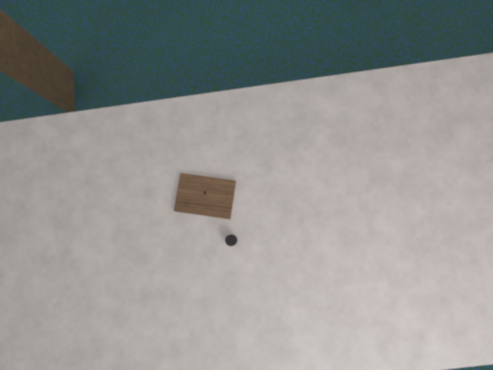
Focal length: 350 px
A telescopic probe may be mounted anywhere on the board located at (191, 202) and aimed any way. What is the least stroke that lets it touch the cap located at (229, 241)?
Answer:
1.7 inches
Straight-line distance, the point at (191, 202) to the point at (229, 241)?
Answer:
6.5 inches
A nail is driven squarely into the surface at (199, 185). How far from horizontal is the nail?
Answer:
90°
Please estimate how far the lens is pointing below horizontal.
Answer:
81°
